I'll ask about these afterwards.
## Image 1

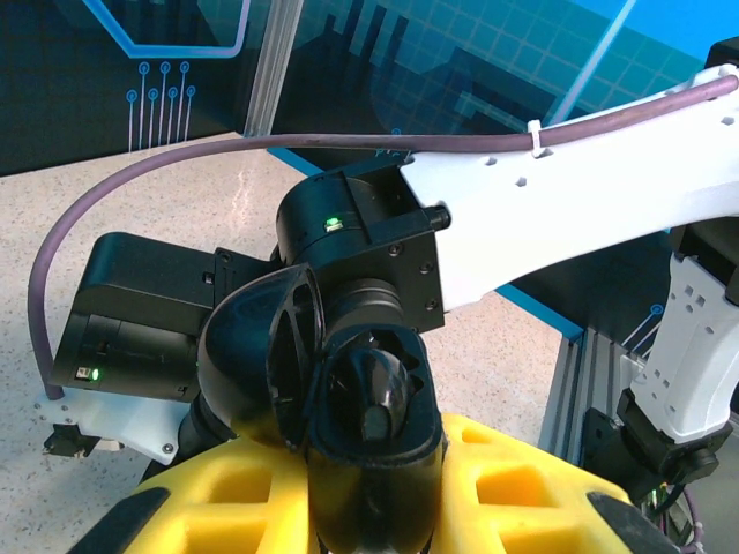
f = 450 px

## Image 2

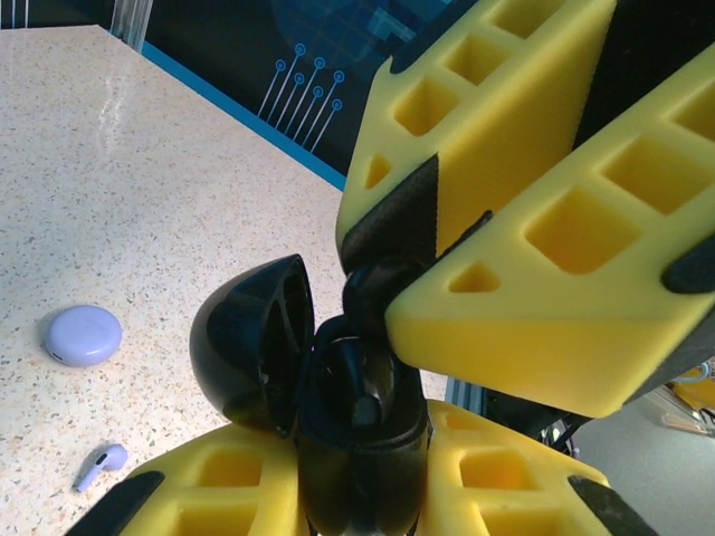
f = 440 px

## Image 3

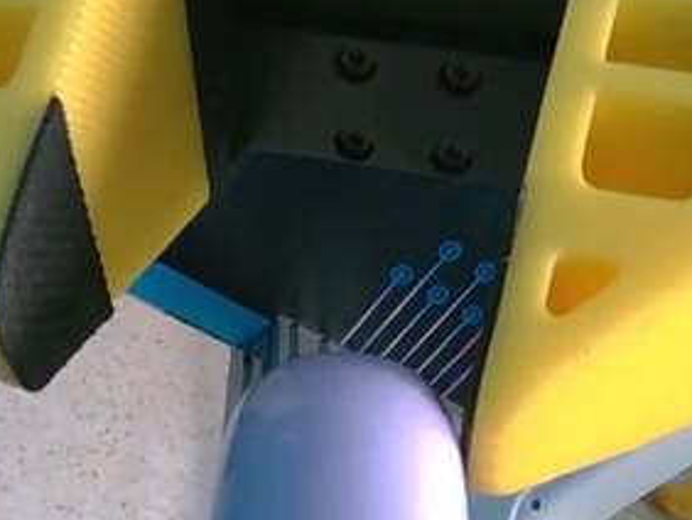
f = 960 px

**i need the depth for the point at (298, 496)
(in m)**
Roughly 0.062 meters.

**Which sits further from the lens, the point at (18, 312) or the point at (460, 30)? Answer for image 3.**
The point at (460, 30) is more distant.

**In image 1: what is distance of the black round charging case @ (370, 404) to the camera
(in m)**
That's 0.062 meters.

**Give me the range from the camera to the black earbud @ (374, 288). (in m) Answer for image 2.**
The black earbud @ (374, 288) sits about 0.069 meters away.

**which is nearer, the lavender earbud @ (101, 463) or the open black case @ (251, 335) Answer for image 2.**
Pretty sure it's the open black case.

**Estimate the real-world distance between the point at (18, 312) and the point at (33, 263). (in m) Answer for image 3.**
Straight line: 0.005 meters.

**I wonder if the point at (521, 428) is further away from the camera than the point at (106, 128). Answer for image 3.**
No

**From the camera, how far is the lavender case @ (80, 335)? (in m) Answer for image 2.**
It's about 0.315 meters away.

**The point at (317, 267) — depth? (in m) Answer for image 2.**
0.539 meters or so.

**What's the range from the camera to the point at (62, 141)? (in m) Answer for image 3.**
It's 0.093 meters away.

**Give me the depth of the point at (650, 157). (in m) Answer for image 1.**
Looks like 0.187 meters.

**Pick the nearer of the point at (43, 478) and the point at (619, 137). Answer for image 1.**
the point at (619, 137)

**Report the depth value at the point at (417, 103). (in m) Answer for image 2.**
0.080 meters or so.

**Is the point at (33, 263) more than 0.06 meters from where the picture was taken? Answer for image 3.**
Yes

